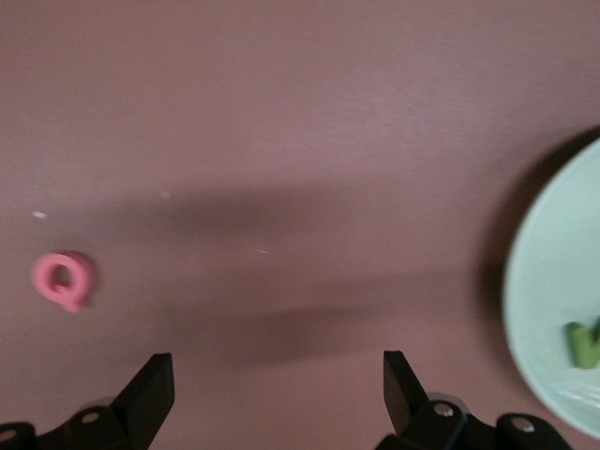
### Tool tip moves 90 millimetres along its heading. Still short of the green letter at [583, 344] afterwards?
Nope

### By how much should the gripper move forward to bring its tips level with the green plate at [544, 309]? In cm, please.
5.5

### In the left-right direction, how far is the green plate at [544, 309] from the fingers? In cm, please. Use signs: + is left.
-16.0

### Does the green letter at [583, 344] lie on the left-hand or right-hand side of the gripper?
right

